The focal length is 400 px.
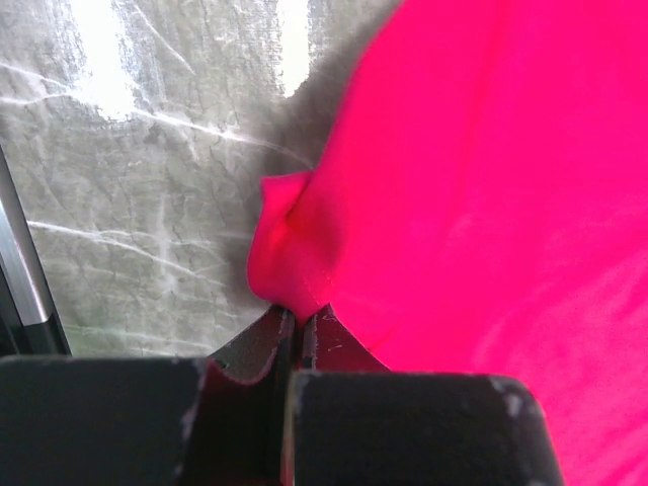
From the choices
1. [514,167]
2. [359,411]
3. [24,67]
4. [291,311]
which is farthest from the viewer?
[514,167]

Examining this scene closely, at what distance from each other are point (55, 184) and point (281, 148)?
95 millimetres

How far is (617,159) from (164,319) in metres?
0.231

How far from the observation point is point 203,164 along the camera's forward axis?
17.2cm

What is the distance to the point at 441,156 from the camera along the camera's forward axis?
16.8 cm

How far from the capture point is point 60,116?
0.152 m

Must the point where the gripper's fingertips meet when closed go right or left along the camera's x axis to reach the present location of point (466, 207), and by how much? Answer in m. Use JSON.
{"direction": "right", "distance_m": 0.072}

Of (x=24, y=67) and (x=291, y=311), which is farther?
(x=24, y=67)

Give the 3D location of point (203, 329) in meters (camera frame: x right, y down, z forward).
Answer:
(-0.061, 0.043, 0.203)

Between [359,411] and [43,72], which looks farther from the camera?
[43,72]

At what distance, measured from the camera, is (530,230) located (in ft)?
0.639

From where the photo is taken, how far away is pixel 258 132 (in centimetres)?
17.3

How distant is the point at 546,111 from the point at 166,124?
16.3 centimetres

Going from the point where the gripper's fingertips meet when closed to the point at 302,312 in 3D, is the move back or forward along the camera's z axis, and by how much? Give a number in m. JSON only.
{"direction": "back", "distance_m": 0.037}

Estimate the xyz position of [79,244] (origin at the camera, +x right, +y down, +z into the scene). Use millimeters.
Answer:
(-106, 0, 171)

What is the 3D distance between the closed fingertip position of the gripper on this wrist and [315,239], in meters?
0.022

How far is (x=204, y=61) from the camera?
0.515ft

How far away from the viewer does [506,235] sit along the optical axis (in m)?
0.194

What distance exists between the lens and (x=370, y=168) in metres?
0.161

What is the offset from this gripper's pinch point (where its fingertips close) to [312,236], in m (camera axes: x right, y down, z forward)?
(0.002, -0.021, 0.007)

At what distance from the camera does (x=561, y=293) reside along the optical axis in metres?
0.216

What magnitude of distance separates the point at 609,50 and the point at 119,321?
250 mm

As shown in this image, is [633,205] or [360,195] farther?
[633,205]

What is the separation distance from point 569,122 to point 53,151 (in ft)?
0.718

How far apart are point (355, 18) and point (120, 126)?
0.106 metres

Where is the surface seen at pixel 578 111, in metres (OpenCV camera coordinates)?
(0.114, -0.059, 0.174)

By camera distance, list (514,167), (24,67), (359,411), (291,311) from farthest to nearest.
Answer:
(514,167), (24,67), (291,311), (359,411)
